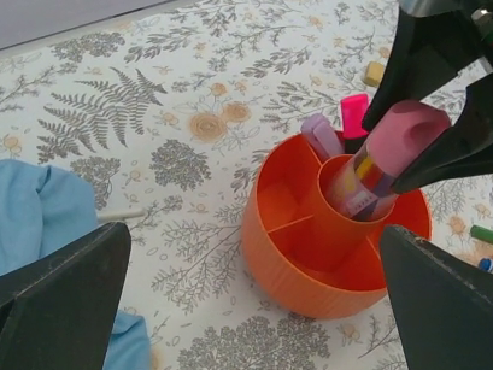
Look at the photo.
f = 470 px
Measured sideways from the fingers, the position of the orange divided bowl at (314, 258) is 4.8 cm right.
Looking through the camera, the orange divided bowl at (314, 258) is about 39.9 cm away.
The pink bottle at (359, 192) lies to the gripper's right.
